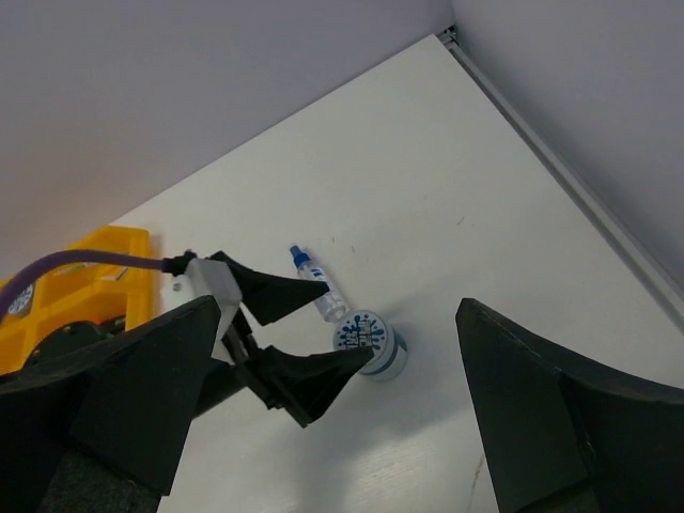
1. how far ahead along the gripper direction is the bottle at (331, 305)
20.9 centimeters
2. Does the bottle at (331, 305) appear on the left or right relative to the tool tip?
left
